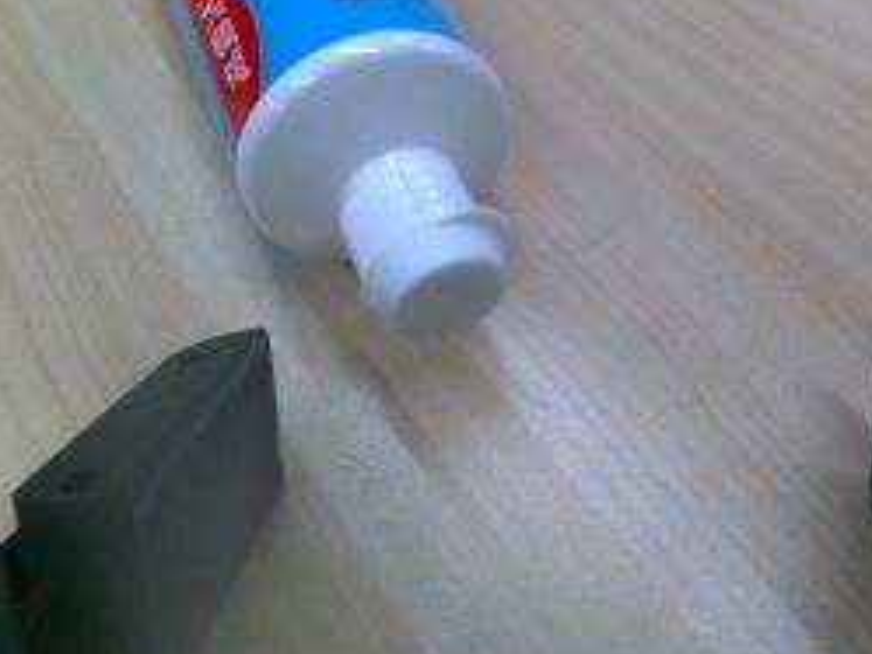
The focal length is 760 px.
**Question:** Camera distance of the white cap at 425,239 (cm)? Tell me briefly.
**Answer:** That's 9.4 cm.

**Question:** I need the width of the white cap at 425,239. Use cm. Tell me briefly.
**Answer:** About 1.8 cm.

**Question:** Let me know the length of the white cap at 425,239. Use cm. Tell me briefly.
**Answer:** Estimated 2.5 cm.

